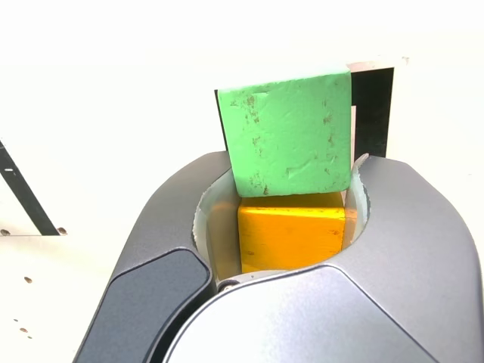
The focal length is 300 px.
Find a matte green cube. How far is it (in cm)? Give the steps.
Position in the image: (288, 128)
Opposite edges: (228, 149), (350, 127)
Apparent size = sqrt((350 - 228)^2 + (149 - 127)^2) = 124 px
True size ≈ 3.7 cm
Distance from the camera = focal length * true size / apparent size = 300 * 3.7 / 124 = 9.0 cm
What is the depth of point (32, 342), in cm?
39.1
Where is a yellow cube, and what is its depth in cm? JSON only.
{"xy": [288, 232], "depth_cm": 10.5}
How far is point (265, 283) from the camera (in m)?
0.06
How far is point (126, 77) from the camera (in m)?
0.18
